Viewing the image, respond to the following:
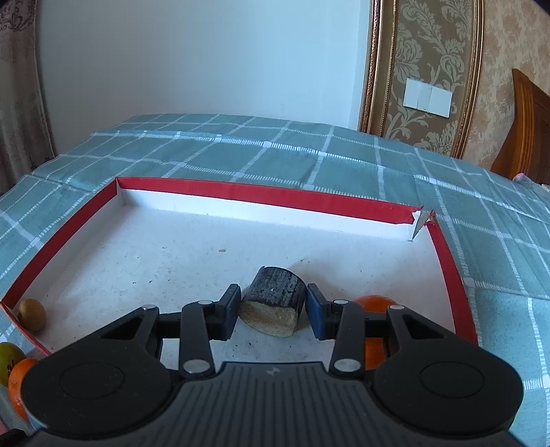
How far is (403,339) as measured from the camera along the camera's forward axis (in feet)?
0.209

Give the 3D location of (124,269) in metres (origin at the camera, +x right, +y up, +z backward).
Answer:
(-0.119, -0.032, -0.183)

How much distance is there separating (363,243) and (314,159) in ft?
0.614

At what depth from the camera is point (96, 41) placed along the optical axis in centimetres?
56.4

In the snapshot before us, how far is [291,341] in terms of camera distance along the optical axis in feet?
0.483

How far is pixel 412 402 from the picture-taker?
1.56 inches

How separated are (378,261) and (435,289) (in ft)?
0.179

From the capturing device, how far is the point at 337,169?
0.340m

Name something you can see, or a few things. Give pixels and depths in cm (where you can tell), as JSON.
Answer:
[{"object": "small brown fruit", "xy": [32, 314]}, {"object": "small orange", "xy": [375, 304], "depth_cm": 12.3}]

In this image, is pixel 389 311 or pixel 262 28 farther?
pixel 262 28

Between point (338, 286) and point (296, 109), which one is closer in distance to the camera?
point (338, 286)

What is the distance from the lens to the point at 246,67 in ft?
2.174

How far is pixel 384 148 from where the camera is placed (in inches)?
16.76

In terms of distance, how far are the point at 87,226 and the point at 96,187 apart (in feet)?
0.411

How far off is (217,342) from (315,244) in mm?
113

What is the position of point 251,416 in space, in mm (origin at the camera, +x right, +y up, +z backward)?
(-4, -37, -41)

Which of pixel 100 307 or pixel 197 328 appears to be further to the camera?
pixel 100 307

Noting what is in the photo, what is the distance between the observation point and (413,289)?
176mm
